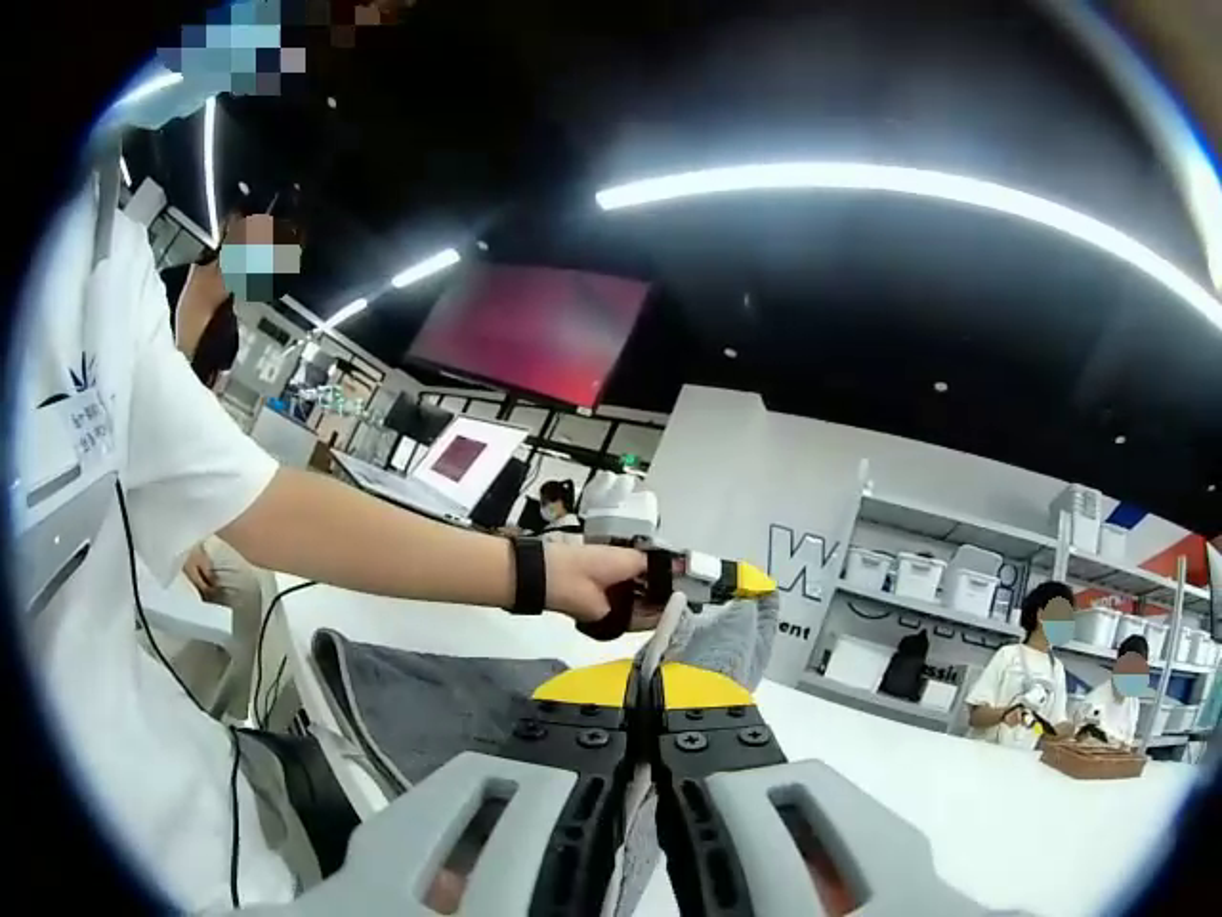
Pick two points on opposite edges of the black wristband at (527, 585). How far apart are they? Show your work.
Actual size ≈ 6.3 cm
Edge pixels: (527, 537), (527, 614)
Size in the image = 614 - 537 = 77 px
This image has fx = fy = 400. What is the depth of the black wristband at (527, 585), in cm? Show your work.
Distance = focal length · actual size / size in the image = 400 · 6.3 / 77 = 32.7 cm
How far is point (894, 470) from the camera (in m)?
2.591
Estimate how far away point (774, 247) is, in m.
1.877
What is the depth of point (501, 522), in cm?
293.4
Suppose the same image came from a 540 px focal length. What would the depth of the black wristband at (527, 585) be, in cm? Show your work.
Distance = focal length · actual size / size in the image = 540 · 6.3 / 77 = 44.2 cm
